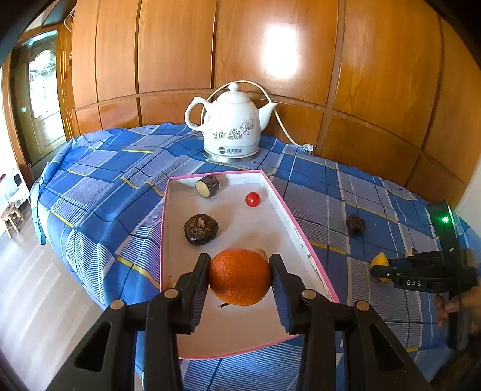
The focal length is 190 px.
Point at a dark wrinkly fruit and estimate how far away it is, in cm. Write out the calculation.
Location: (201, 228)
Endpoints: (187, 238), (214, 219)
Apparent size = √((214 - 187)² + (238 - 219)²) = 33 px
Actual size ≈ 4.7 cm
Depth = focal length × actual size / apparent size = 190 × 4.7 / 33 = 27.1 cm
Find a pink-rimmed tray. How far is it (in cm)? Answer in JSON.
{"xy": [229, 330], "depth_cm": 16.9}
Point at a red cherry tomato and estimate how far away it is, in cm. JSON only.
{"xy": [252, 200], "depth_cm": 31.0}
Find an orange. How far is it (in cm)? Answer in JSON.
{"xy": [239, 273], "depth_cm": 9.5}
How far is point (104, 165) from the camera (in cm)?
43.8
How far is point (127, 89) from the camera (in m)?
0.599
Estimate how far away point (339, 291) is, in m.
0.207
